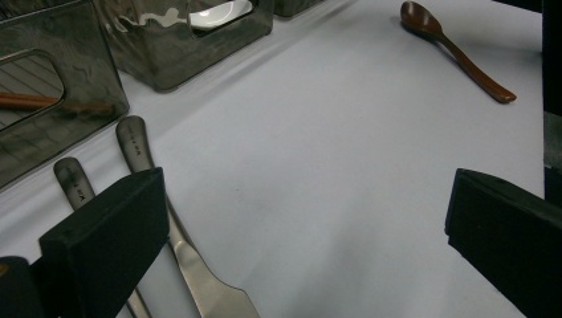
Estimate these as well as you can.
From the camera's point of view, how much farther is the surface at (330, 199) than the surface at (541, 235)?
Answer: Approximately 11.3 centimetres
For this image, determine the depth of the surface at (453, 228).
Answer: Approximately 8.2 centimetres
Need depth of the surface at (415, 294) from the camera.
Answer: Approximately 14.1 centimetres
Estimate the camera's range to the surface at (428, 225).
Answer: Approximately 16.8 centimetres
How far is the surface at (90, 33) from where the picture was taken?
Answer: Approximately 15.5 centimetres
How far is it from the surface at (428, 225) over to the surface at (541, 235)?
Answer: Approximately 11.5 centimetres
